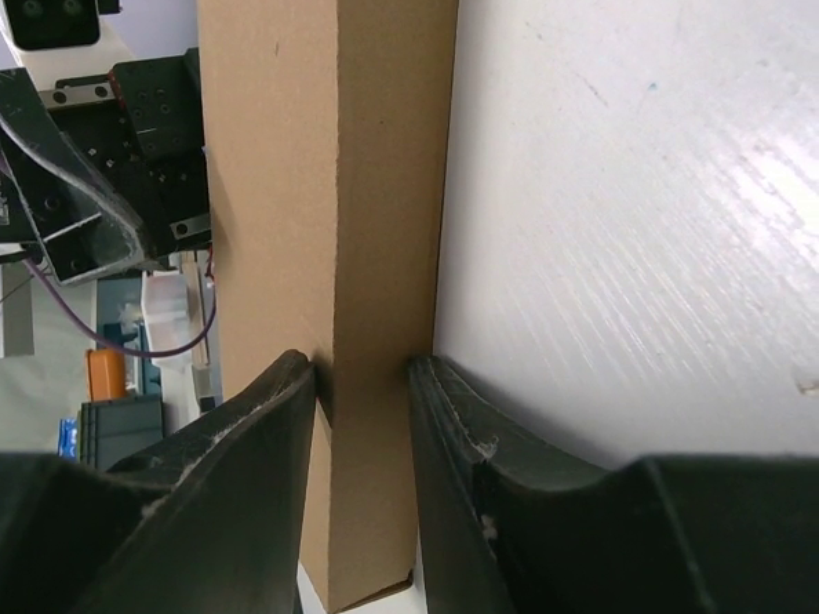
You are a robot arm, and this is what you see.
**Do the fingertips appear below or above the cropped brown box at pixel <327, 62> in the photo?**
Below

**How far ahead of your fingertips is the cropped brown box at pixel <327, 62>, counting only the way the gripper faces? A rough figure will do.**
0.03 m

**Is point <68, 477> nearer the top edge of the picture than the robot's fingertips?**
No

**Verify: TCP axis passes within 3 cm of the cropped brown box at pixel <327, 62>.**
No

